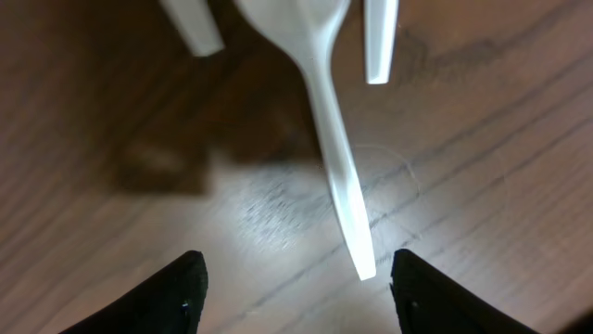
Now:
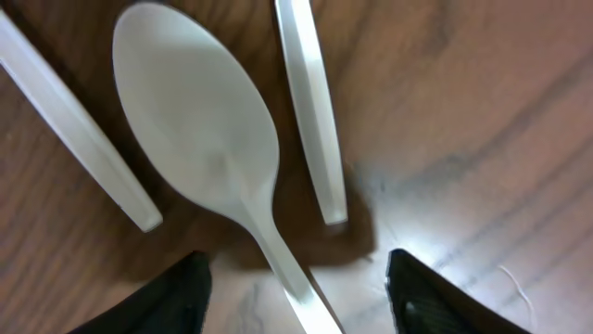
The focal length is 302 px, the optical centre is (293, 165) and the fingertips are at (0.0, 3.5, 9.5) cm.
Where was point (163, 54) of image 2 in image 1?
out of view
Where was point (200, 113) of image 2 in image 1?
out of view
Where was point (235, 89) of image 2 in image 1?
out of view
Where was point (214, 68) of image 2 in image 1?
out of view
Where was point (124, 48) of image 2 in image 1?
out of view
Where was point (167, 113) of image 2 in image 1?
out of view
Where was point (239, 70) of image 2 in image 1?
out of view
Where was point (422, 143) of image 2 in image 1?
[468, 21]
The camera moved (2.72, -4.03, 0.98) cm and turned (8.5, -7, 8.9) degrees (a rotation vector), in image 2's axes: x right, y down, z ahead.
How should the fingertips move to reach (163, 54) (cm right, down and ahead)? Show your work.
Same point in image 1: out of view, so can't triangulate
Estimated depth ~ 8.4 cm
Right of the camera = (x - centre x) * depth / focal length = (163 - 293) * 8.4 / 302 = -3.6 cm
Down from the camera = (y - centre y) * depth / focal length = (54 - 165) * 8.4 / 302 = -3.1 cm
Offset = (right, down, depth) - fingertips = (-3.6, -3.1, 8.4) - (0.0, 3.5, 9.5) = (-3.6, -6.6, -1.1) cm
Is that point where the fingertips would close? no
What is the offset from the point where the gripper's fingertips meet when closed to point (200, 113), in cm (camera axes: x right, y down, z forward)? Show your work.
Same point in image 1: out of view, so can't triangulate
Estimated depth ~ 8.9 cm
Right of the camera = (x - centre x) * depth / focal length = (200 - 293) * 8.9 / 302 = -2.7 cm
Down from the camera = (y - centre y) * depth / focal length = (113 - 165) * 8.9 / 302 = -1.5 cm
Offset = (right, down, depth) - fingertips = (-2.7, -1.5, 8.9) - (0.0, 3.5, 9.5) = (-2.7, -5.0, -0.6) cm
Is that point where the fingertips would close? no
